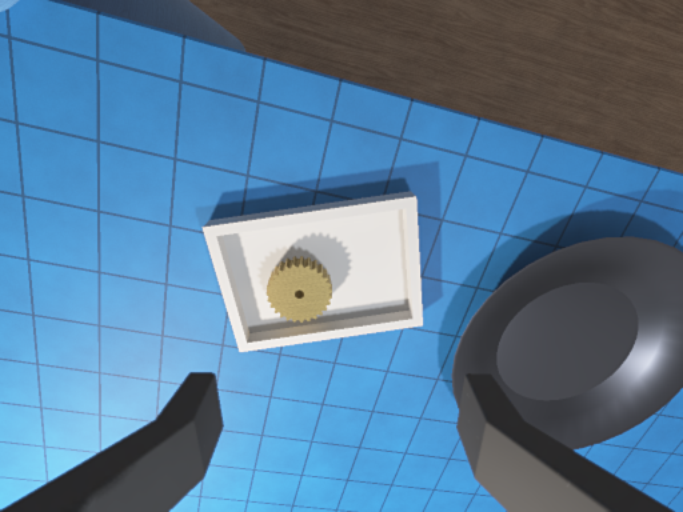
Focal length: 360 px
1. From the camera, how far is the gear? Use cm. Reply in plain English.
It's about 27.8 centimetres away.
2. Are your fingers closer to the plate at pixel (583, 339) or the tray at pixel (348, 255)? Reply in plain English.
Pretty sure it's the tray.
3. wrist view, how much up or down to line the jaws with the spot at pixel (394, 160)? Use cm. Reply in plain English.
About 4.1 centimetres up.
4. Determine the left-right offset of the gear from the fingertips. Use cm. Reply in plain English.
For the gear: 3.5 centimetres left.
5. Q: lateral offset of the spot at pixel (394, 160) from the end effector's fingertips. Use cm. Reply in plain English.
Best guess: 3.9 centimetres right.
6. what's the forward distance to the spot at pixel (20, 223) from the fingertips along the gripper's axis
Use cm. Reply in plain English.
About 17.5 centimetres.
